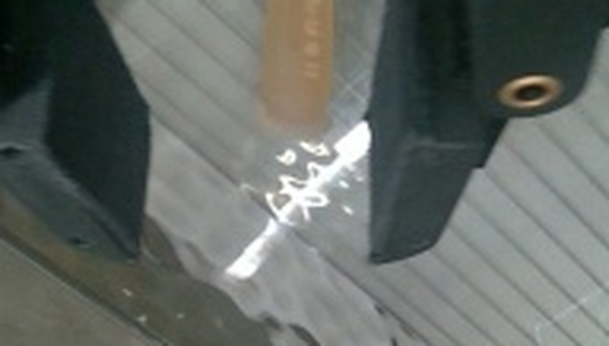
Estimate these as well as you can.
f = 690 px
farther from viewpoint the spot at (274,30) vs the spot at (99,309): The spot at (274,30).
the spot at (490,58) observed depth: 6.5 centimeters.
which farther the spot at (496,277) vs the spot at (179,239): The spot at (496,277).
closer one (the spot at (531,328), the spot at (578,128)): The spot at (578,128).
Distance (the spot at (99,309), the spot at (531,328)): 14.6 centimeters.
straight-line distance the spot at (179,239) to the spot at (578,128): 11.6 centimeters.
